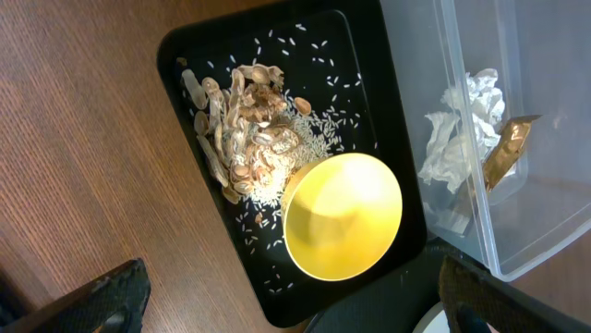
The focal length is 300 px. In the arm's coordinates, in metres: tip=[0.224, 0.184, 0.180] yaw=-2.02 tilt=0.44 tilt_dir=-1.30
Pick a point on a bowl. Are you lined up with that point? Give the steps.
Bowl: at (342, 217)
Spot straight below the gripper: (227, 171)
Error right in the picture ≈ 0.115 m
Error up in the picture ≈ -0.054 m
Picture right, in the arm's axes = (cos(yaw), sin(yaw)) = (cos(-2.02), sin(-2.02)) = (-0.434, -0.901)
Picture up, in the arm's axes = (-sin(yaw), cos(yaw)) = (0.901, -0.434)
Move = error right × picture right + error up × picture up = 0.115 × (-0.434, -0.901) + (-0.054) × (0.901, -0.434) = (-0.099, -0.080) m
New position = tip + move = (0.224, 0.184) + (-0.099, -0.080) = (0.125, 0.104) m
Length of the move = √((-0.099)² + (-0.080)²) = 0.127 m
Lined up (within 0.02 m)? 0.127 ≥ 0.02, so no
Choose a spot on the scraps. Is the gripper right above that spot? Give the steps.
Scraps: at (249, 139)
Spot straight below the gripper: (227, 171)
Error right in the picture ≈ 0.020 m
Error up in the picture ≈ 0.028 m
Picture right, in the arm's axes = (cos(yaw), sin(yaw)) = (cos(-2.02), sin(-2.02)) = (-0.434, -0.901)
Picture up, in the arm's axes = (-sin(yaw), cos(yaw)) = (0.901, -0.434)
Move = error right × picture right + error up × picture up = 0.020 × (-0.434, -0.901) + 0.028 × (0.901, -0.434) = (0.017, -0.030) m
New position = tip + move = (0.224, 0.184) + (0.017, -0.030) = (0.241, 0.154) m
Length of the move = √(0.017² + (-0.030)²) = 0.034 m
Lined up (within 0.02 m)? 0.034 ≥ 0.02, so no
